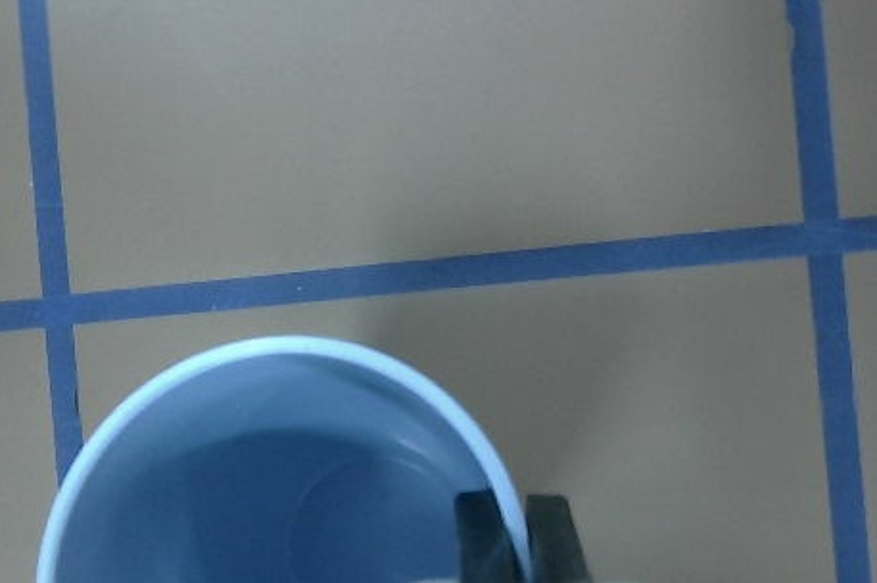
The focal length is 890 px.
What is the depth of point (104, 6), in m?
0.283
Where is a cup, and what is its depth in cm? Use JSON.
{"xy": [275, 482], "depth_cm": 21.8}
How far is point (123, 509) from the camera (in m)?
0.173
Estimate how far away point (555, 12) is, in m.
0.266
